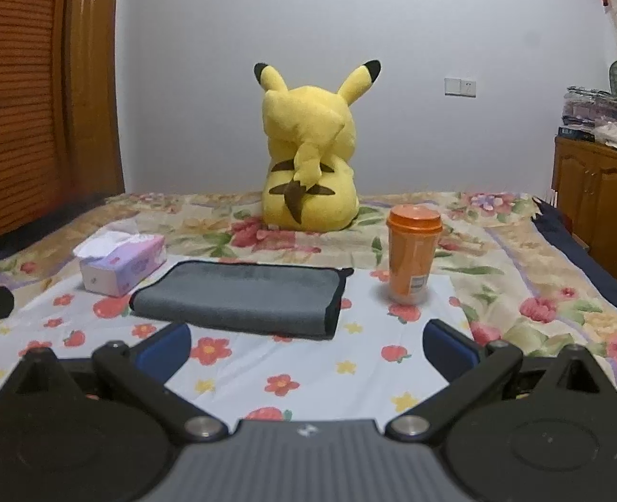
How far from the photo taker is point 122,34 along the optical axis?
1.63m

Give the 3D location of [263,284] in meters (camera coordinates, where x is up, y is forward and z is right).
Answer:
(-0.052, 0.544, -0.071)

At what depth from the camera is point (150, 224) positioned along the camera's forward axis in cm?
90.2

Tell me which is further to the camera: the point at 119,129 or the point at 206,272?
the point at 119,129

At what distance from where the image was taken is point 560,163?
148.6cm

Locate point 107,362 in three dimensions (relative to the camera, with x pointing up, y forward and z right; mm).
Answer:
(-28, 75, -51)

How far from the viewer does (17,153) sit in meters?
0.71

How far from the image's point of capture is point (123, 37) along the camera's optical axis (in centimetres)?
163.8

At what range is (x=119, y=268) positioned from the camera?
501 mm

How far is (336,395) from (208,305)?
0.711 feet

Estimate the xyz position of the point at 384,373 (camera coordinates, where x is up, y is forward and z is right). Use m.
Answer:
(-0.135, 0.367, 0.083)

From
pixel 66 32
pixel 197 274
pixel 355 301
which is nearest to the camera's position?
pixel 355 301

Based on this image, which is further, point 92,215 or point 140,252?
point 92,215

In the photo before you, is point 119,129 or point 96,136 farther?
point 119,129

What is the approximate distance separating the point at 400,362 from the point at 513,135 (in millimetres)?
1696

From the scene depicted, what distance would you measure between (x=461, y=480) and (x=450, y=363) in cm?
7.0

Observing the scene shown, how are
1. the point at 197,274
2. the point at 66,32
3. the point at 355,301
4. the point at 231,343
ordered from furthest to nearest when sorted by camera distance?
1. the point at 66,32
2. the point at 197,274
3. the point at 355,301
4. the point at 231,343

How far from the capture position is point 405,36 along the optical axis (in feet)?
4.84

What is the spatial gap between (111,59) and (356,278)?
2.03 meters

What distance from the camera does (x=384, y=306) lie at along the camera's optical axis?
503 mm

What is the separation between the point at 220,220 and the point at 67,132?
612 millimetres

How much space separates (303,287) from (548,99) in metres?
1.80

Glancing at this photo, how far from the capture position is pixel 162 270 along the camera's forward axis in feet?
2.02
